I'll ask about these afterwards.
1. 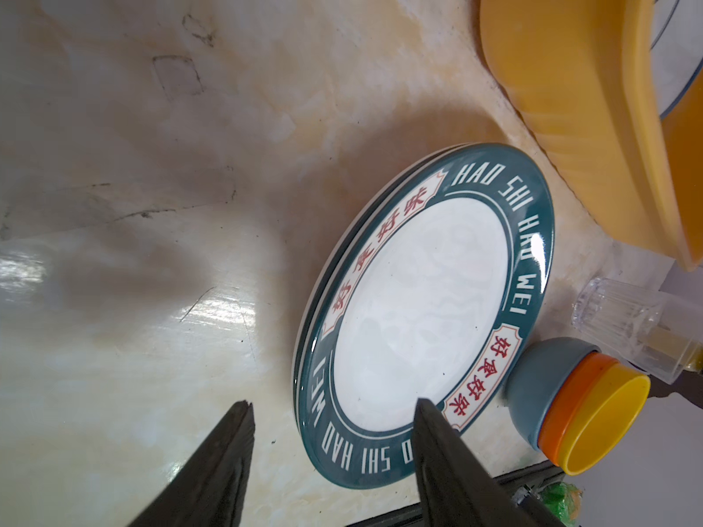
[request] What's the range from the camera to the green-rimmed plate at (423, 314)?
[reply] 186 mm.
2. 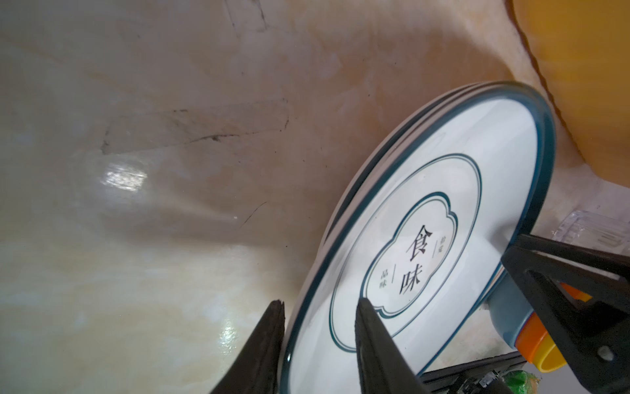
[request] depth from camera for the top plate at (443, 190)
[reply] About 125 mm.
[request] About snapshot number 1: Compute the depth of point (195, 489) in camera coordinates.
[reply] Estimated at 60 mm.
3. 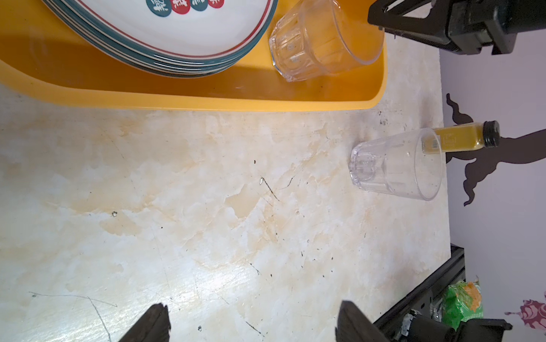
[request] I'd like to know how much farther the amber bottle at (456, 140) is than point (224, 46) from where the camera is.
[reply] 290 mm farther.
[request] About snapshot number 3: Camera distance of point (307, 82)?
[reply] Close to 321 mm.
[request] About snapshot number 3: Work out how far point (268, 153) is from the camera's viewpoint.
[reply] 283 mm, roughly.
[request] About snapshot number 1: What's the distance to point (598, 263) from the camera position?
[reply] Somewhere near 369 mm.
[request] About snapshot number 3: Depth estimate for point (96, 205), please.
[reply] Approximately 176 mm.
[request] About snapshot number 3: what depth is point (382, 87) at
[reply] About 295 mm.
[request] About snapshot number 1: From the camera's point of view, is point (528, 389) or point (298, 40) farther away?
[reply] Farther: point (528, 389)
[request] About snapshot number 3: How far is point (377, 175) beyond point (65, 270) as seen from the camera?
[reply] Approximately 181 mm.
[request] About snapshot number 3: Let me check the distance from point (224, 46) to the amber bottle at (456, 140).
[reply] Around 470 mm.
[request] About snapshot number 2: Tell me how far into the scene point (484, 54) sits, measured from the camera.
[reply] It's about 132 mm away.
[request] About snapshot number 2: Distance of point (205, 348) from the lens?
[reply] Around 131 mm.
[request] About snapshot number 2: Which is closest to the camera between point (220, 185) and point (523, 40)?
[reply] Should be point (220, 185).
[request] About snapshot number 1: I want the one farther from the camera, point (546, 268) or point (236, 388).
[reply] Probably point (546, 268).
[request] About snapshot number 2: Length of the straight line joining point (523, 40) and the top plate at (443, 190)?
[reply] It's about 110 mm.
